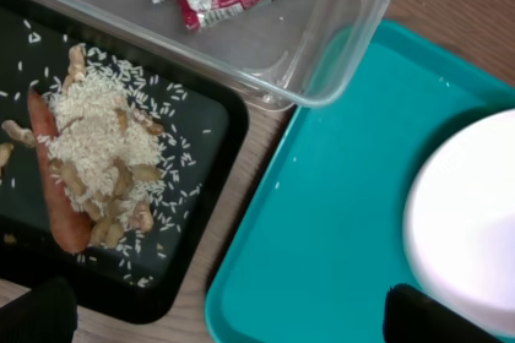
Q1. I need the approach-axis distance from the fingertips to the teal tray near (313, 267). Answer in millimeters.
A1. 197 millimeters

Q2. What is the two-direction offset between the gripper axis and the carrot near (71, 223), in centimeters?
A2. 11.7 centimeters to the left, 9.9 centimeters down

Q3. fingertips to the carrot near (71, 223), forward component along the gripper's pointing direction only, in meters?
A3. 0.170 meters

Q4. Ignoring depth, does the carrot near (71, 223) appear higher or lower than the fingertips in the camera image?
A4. higher

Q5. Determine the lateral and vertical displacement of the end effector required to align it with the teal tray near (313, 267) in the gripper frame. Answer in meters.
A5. 0.071 meters to the right, 0.164 meters down

